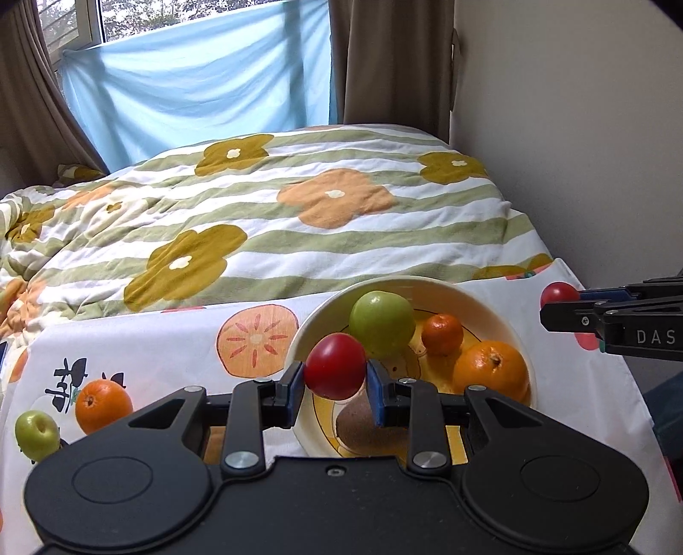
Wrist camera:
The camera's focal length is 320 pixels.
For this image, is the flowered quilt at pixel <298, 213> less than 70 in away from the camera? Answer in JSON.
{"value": true}
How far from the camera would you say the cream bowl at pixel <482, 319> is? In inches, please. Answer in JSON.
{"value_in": 10.6}
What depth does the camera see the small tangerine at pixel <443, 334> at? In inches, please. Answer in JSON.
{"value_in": 9.9}
